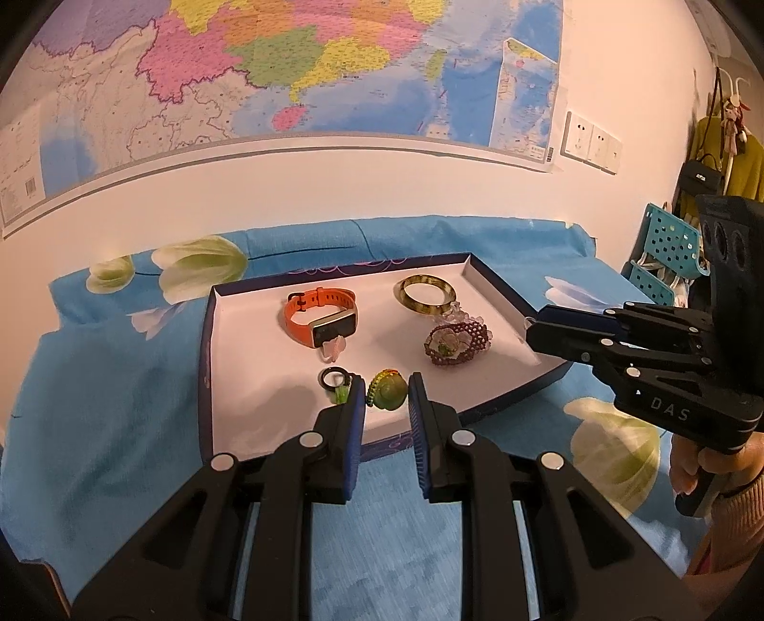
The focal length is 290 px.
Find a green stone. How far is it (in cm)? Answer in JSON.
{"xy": [391, 391], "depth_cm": 11.7}
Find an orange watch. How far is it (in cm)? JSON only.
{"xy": [338, 324], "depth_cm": 23.9}
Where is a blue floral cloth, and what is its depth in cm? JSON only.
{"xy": [391, 552], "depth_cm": 12.2}
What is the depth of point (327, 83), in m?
0.25
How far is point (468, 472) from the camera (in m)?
0.07
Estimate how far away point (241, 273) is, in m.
0.32
